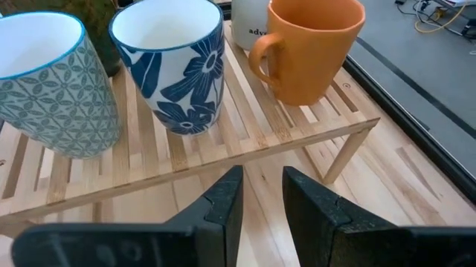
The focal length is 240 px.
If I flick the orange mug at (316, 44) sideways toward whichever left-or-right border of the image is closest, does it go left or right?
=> right
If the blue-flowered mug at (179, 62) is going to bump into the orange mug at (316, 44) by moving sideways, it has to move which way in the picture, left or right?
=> right
